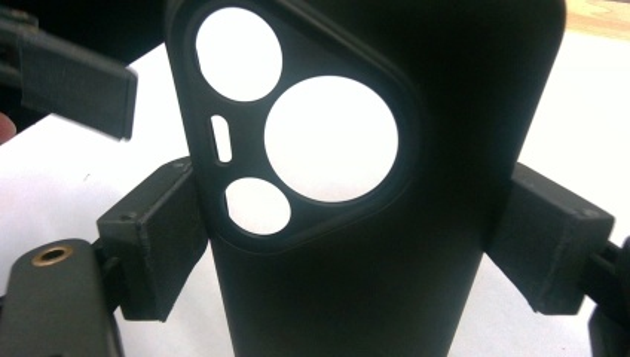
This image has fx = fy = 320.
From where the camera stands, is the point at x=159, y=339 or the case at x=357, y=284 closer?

The case at x=357, y=284

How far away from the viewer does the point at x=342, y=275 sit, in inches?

3.5 inches

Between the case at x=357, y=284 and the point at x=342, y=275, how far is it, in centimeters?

0.5 centimeters

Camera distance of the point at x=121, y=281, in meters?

0.067 meters

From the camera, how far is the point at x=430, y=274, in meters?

0.087 meters

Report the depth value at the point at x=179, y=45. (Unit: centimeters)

7.0 centimeters

